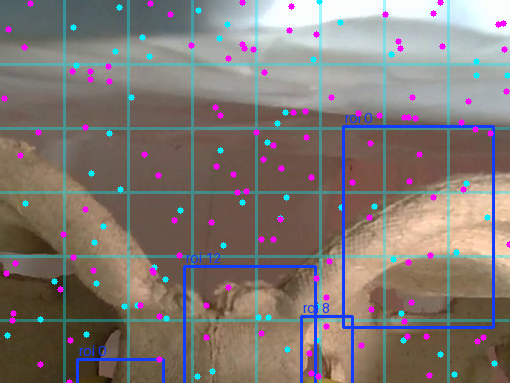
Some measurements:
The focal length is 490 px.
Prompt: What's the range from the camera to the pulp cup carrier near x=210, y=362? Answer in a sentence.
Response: The pulp cup carrier near x=210, y=362 has a depth from the camera of 6.5 cm.

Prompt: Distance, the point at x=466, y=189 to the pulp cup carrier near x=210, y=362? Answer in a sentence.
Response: The actual distance between the point at x=466, y=189 and the pulp cup carrier near x=210, y=362 is close to 4.4 cm.

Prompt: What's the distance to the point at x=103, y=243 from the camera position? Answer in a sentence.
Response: From where the picture was taken, the point at x=103, y=243 is about 6.6 cm away.

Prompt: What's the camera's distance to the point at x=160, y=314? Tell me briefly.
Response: The point at x=160, y=314 sits 6.7 cm from the camera.

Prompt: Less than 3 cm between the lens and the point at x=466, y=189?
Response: no

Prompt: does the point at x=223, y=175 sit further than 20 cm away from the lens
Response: yes

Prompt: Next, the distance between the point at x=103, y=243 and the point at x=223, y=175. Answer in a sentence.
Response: As the crow flies, the point at x=103, y=243 to the point at x=223, y=175 is 18.0 cm.

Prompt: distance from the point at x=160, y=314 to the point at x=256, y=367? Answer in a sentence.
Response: The segment joining the point at x=160, y=314 and the point at x=256, y=367 has a length of 1.5 cm.

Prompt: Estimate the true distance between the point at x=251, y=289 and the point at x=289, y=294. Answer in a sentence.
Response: The distance separating the point at x=251, y=289 and the point at x=289, y=294 is roughly 0.5 cm.

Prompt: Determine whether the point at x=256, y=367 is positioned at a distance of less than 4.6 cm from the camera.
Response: no

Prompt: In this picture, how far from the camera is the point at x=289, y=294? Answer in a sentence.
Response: The distance from the camera to the point at x=289, y=294 is 7.1 cm.

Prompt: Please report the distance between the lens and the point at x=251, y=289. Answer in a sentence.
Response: The point at x=251, y=289 appears at a camera distance of 7.0 cm.

